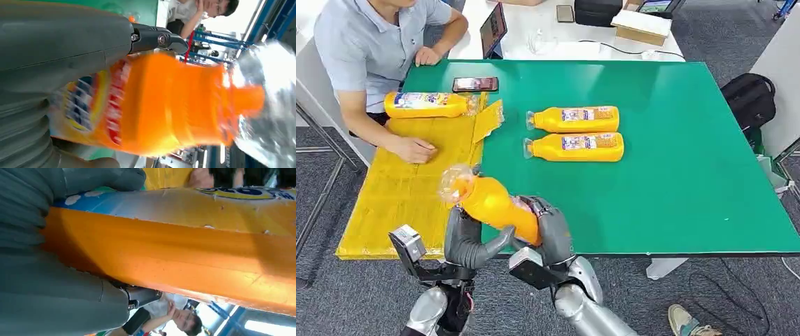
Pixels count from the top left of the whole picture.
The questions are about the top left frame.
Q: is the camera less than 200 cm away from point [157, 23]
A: Yes.
